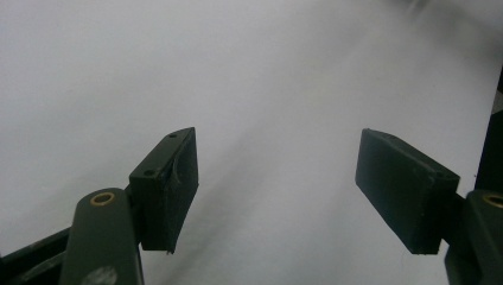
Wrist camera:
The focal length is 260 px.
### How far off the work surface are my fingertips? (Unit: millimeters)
~48 mm

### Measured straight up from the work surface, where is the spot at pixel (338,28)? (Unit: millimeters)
~0 mm

